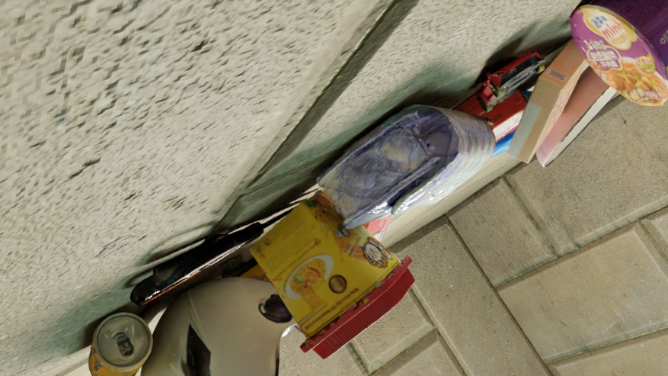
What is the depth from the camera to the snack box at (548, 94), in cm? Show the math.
Edge pixels: (576, 47), (514, 157)
Physical span across the line of sight ≈ 13.0 cm
Apparent span = √((576 − 514)² + (157 − 47)²) = 126 px
Focal length ≈ 700 px
Depth = focal length × physical span / apparent span = 700 × 13.0 / 126 = 72.2 cm
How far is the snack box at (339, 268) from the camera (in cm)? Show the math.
Edge pixels: (300, 330), (393, 254)
Physical span across the line of sight ≈ 14.2 cm
Apparent span = √((393 − 300)² + (330 − 254)²) = 120 px
Depth = focal length × physical span / apparent span = 700 × 14.2 / 120 = 82.8 cm
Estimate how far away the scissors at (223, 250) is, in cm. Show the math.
Edge pixels: (130, 298), (307, 196)
Physical span across the line of sight ≈ 19.2 cm
Apparent span = √((307 − 130)² + (298 − 196)²) = 204 px
Depth = focal length × physical span / apparent span = 700 × 19.2 / 204 = 65.9 cm
